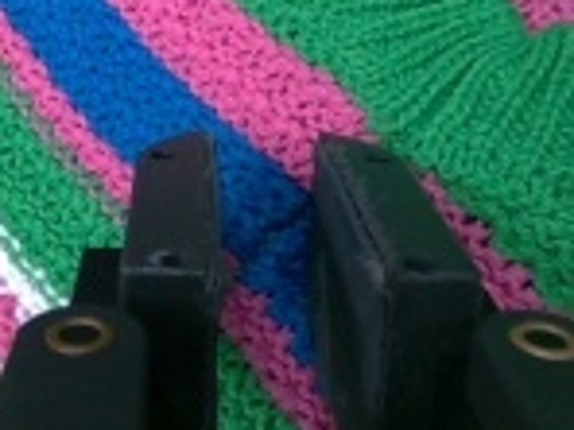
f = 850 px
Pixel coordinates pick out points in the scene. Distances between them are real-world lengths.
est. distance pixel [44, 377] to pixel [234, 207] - 0.037 m.
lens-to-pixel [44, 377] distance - 0.061 m.
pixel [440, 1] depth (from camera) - 0.093 m.
